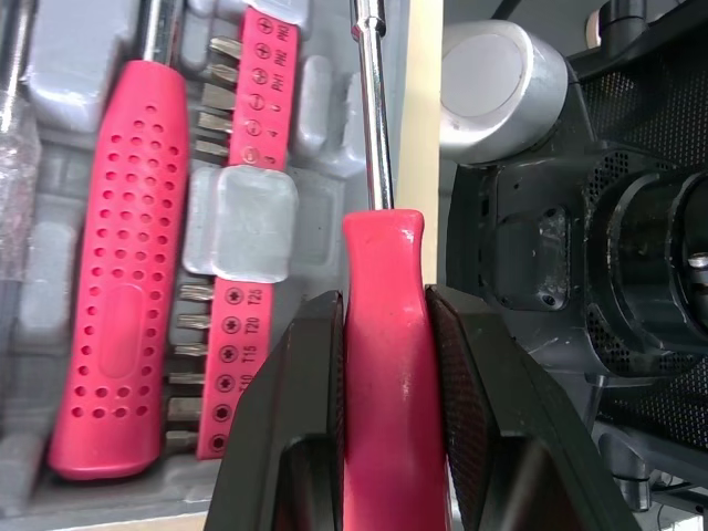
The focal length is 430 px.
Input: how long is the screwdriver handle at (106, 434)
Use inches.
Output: 4.3 inches
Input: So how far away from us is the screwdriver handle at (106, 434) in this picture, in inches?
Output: 4.2 inches
